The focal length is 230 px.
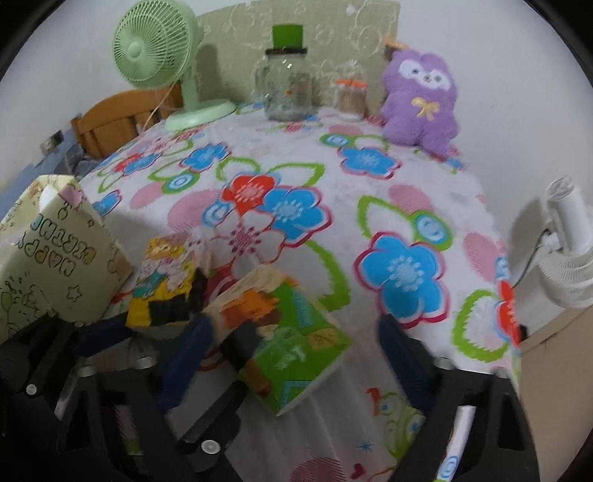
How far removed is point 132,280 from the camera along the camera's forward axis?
15.7cm

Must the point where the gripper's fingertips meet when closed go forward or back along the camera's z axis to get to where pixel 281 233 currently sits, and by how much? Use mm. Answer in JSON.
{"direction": "forward", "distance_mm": 57}

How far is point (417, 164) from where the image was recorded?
0.267 m

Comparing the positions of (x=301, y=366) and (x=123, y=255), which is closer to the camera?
(x=301, y=366)

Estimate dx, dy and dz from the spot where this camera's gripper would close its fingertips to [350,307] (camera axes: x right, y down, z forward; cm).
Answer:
(3.6, -0.2, 1.4)

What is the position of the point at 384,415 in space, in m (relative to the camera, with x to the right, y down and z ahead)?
(0.051, 0.092, 0.098)

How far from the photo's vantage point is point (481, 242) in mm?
178

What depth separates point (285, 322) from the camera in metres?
0.114

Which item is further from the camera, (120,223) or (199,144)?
(199,144)

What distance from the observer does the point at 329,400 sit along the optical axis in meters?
0.107

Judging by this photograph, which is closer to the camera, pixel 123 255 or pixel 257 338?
pixel 257 338

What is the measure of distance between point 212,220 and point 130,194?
15.9cm

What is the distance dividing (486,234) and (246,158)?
303 mm

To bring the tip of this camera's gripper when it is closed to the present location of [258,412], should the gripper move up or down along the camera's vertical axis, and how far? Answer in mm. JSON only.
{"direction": "down", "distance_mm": 51}

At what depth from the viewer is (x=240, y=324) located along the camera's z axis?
0.114 meters

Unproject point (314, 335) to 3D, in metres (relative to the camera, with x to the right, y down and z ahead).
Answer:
(0.010, 0.040, 0.108)

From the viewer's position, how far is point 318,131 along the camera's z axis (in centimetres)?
32.6

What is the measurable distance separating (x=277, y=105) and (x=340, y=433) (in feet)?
1.425

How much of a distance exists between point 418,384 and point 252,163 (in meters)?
0.271

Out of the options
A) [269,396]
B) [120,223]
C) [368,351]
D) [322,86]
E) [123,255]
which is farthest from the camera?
[322,86]

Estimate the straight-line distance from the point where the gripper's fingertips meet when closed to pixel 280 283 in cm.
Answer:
2.2

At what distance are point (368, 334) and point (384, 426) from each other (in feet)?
0.198

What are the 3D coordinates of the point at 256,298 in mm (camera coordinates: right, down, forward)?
(-21, 25, 124)

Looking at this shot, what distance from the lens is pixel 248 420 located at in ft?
0.328

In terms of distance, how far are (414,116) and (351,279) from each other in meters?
0.289

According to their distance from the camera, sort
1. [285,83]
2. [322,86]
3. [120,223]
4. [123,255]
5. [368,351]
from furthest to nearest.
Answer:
1. [322,86]
2. [285,83]
3. [120,223]
4. [123,255]
5. [368,351]

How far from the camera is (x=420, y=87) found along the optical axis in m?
0.246
